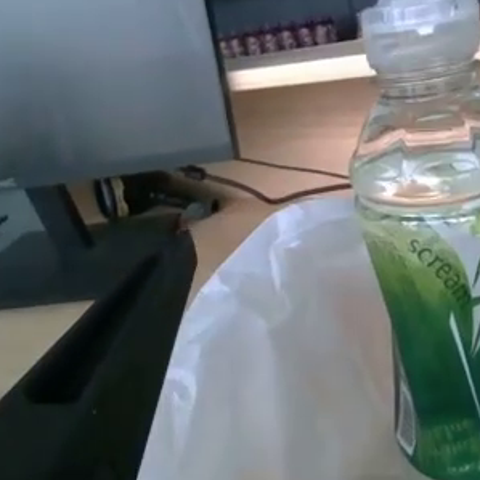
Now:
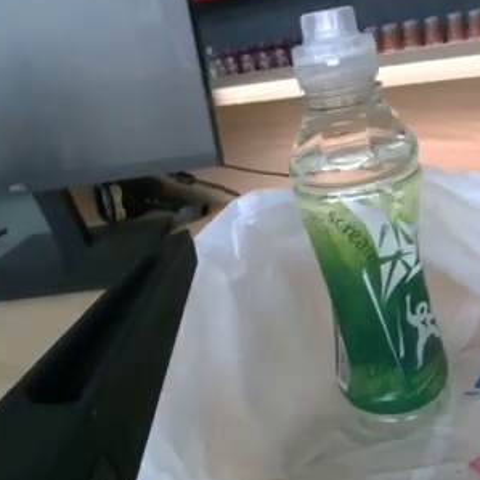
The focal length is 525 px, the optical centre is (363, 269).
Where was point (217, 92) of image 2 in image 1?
[232, 75]
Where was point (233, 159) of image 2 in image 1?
[249, 152]
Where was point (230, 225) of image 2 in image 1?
[267, 249]
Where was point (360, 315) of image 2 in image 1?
[437, 364]
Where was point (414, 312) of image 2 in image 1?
out of view
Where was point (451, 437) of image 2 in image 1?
out of view
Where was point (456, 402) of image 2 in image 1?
out of view
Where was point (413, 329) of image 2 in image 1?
out of view
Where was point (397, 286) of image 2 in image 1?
out of view
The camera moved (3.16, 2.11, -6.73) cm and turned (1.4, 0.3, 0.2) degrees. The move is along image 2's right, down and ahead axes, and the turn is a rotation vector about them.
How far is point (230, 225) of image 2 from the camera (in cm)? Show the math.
In image 1: (267, 249)
Lens distortion: small
Without the rotation = (267, 249) rotated by (-1.4, -0.3, -0.2) degrees = (264, 262)
Disparity in y = 262 − 225 = 37 px
Pixels from centre = 262 − 269 = -7 px
Depth = (focal length × move down − pixels from centre × move ahead) / disparity = (525 × 2.11 − (-7) × (-6.73)) / 37 = (1107.75 − 47.11) / 37 = 1060.64 / 37 = 28.7 cm
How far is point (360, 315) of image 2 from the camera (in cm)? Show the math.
In image 1: (437, 364)
Lens distortion: small
Without the rotation = (437, 364) rotated by (-1.4, -0.3, -0.2) degrees = (435, 377)
Disparity in x = 435 − 360 = 75 px
Pixels from centre = 435 − 363 = 72 px
Depth = (focal length × move right − pixels from centre × move ahead) / disparity = (525 × 3.16 − 72 × (-6.73)) / 75 = (1659 − (-484.56)) / 75 = 2143.56 / 75 = 28.6 cm
